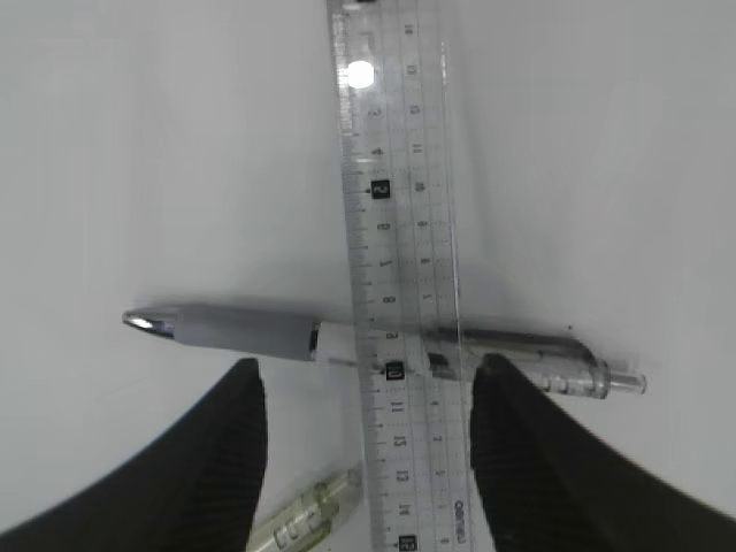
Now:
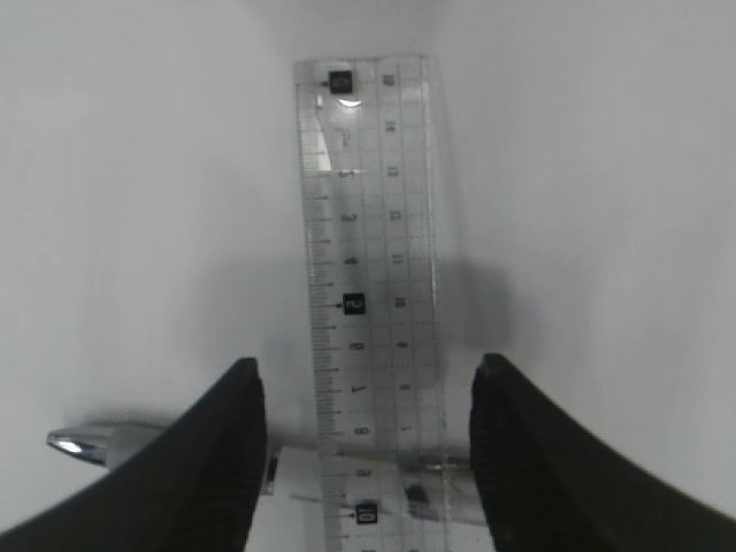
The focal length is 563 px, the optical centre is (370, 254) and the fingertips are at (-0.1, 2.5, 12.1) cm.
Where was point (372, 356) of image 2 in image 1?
[397, 235]
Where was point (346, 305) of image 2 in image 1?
[374, 190]
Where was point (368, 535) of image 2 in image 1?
[396, 389]
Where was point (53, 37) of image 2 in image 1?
out of view
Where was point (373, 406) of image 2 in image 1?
[398, 278]
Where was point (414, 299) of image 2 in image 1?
[432, 183]
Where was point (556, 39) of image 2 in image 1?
out of view
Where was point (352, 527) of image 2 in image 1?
[382, 383]
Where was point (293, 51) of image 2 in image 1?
out of view
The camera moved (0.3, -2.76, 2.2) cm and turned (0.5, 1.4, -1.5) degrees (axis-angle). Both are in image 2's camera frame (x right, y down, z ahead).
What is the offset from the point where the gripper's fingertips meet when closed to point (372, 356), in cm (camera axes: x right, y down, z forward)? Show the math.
In image 1: (397, 235)
Lens distortion: small
Corrected for the turn = (397, 235) rotated by (-0.5, -1.4, 1.5) degrees = (384, 240)
Shift in y = 240 - 356 = -116 px
Pixels from centre = 240 - 254 = -14 px
Depth = (focal length · move down - pixels from centre · move ahead) / shift = (563 · (-2.76) - (-14) · 2.2) / (-116) = (-1553.88 - (-30.8)) / (-116) = -1523.08 / (-116) = 13.1 cm
Right of the camera = (x - centre x) · depth / focal length = (372 - 370) · 13.1 / 563 = 0.0 cm
Down from the camera = (y - centre y) · depth / focal length = (356 - 254) · 13.1 / 563 = 2.4 cm
Offset = (right, down, depth) - fingertips = (0.0, 2.4, 13.1) - (-0.1, 2.5, 12.1) = (0.1, -0.1, 1.0) cm
Is that point where the fingertips would close? maybe
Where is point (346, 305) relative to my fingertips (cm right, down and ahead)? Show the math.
In image 1: (374, 190)
Lens distortion: small
Corrected for the turn = (374, 190) rotated by (-0.5, -1.4, 1.5) degrees = (362, 195)
Shift in y = 195 - 305 = -110 px
Pixels from centre = 195 - 254 = -59 px
Depth = (focal length · move down - pixels from centre · move ahead) / shift = (563 · (-2.76) - (-59) · 2.2) / (-110) = (-1553.88 - (-129.8)) / (-110) = -1424.08 / (-110) = 12.9 cm
Right of the camera = (x - centre x) · depth / focal length = (346 - 370) · 12.9 / 563 = -0.5 cm
Down from the camera = (y - centre y) · depth / focal length = (305 - 254) · 12.9 / 563 = 1.2 cm
Offset = (right, down, depth) - fingertips = (-0.5, 1.2, 12.9) - (-0.1, 2.5, 12.1) = (-0.4, -1.3, 0.8) cm
Is that point where the fingertips would close? maybe
